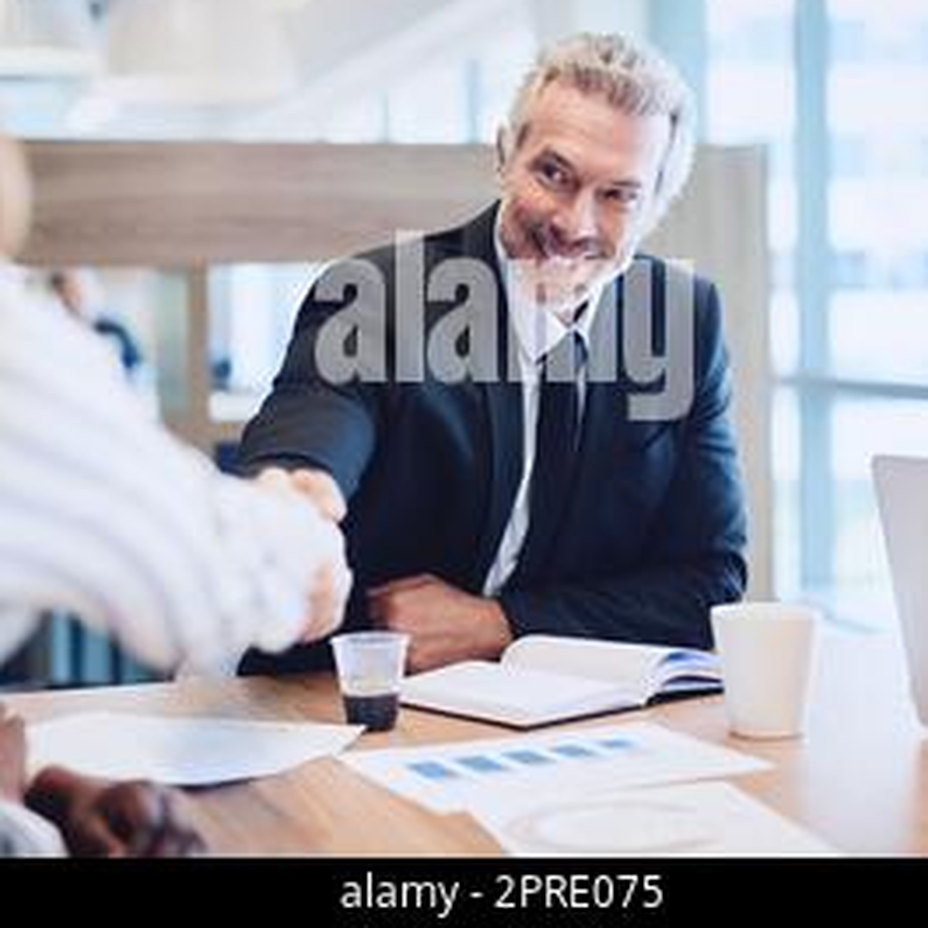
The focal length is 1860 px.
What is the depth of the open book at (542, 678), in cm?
175.6
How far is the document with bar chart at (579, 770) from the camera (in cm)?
148.3
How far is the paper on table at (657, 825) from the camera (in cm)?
130.3
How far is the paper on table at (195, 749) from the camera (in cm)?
155.5
